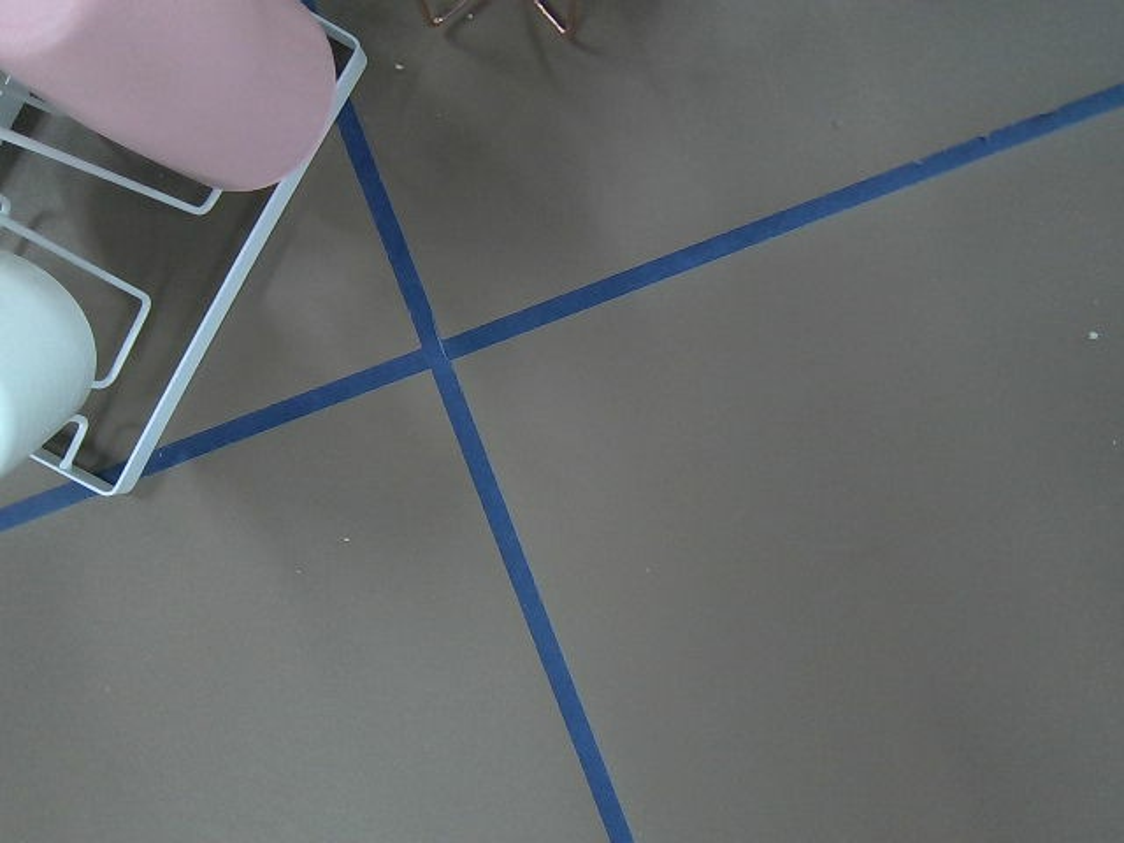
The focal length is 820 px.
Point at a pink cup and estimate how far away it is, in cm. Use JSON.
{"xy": [216, 88], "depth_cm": 25.3}
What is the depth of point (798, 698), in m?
0.372
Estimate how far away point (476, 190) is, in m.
0.370
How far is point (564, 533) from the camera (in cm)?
37.1
